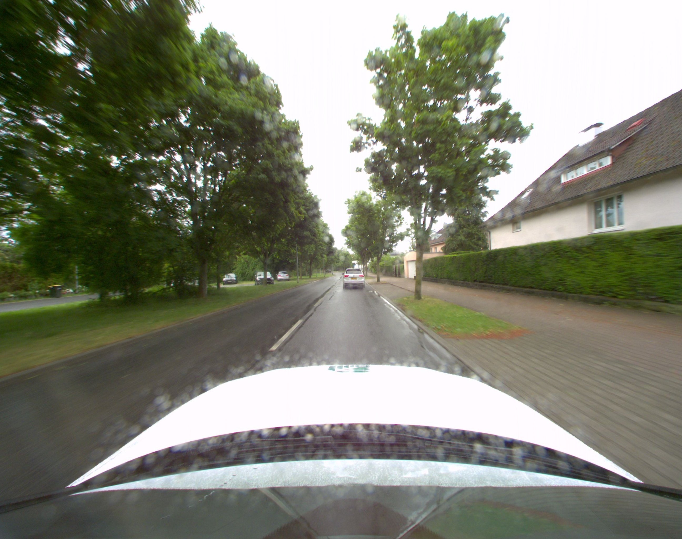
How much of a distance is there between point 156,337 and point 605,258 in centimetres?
1210

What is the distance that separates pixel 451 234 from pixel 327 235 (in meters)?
26.2

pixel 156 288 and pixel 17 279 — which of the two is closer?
pixel 156 288

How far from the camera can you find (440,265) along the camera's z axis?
21.0 m

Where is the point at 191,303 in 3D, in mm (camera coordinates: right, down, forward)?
(-7414, 1662, 12299)

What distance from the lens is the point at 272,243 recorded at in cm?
2548

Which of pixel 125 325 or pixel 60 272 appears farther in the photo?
pixel 60 272

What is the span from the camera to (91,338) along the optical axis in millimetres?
5602

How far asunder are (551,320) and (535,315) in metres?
0.72

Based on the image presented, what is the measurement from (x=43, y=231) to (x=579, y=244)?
22.1 metres

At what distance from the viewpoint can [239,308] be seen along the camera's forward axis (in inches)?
417

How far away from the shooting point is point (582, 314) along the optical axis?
20.9 ft

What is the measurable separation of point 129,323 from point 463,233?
28422mm

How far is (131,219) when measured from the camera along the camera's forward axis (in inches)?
374

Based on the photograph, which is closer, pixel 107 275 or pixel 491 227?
pixel 107 275

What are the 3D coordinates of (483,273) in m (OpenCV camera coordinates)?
(7.67, 0.32, 14.18)

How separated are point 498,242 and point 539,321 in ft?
62.2

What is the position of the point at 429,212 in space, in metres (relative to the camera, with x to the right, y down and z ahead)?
(3.51, -2.30, 10.77)

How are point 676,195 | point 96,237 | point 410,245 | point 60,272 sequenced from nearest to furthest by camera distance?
1. point 676,195
2. point 60,272
3. point 96,237
4. point 410,245

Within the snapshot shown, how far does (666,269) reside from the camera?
5925mm

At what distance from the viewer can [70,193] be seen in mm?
8035

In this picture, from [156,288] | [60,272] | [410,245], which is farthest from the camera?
[410,245]

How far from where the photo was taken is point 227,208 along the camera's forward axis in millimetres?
11281
